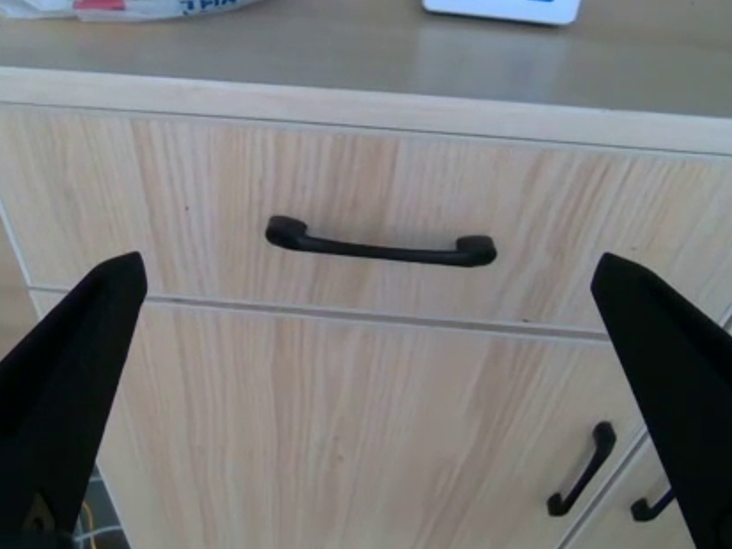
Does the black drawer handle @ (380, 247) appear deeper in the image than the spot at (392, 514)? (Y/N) N
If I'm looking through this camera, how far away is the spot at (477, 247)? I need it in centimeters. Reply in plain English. The z-distance from the camera to the spot at (477, 247) is 30.8 centimeters.
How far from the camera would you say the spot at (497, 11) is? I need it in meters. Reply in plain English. From the viewpoint of this photo, the spot at (497, 11) is 0.354 meters away.
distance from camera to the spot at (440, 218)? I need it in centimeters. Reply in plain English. The distance from the camera to the spot at (440, 218) is 30.9 centimeters.
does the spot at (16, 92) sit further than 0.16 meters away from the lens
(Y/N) Y
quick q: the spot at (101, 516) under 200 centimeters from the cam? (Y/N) Y
